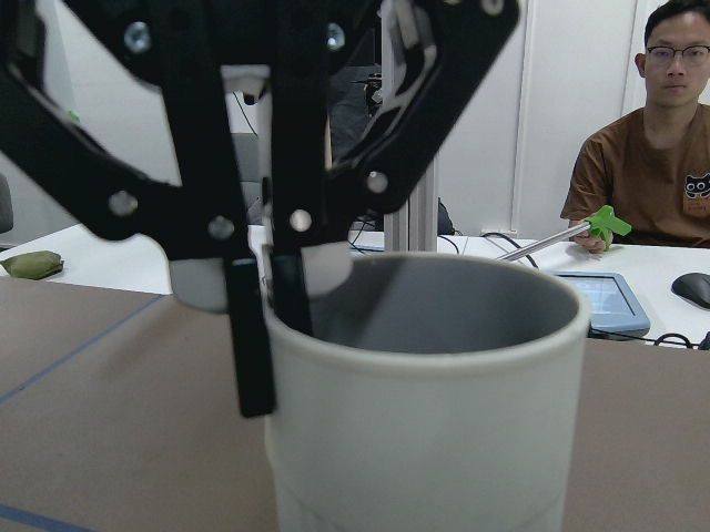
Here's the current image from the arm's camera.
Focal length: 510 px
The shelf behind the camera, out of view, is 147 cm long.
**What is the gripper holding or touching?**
It is gripping the rim of a pale grey cup-like container.

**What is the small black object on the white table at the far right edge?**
A computer mouse.

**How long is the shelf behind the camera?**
147 cm

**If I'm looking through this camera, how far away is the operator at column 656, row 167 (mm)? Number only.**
1392

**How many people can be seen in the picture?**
There is one person in view.

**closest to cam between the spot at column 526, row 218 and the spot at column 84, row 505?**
spot at column 84, row 505

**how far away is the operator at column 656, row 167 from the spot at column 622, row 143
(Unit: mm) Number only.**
112

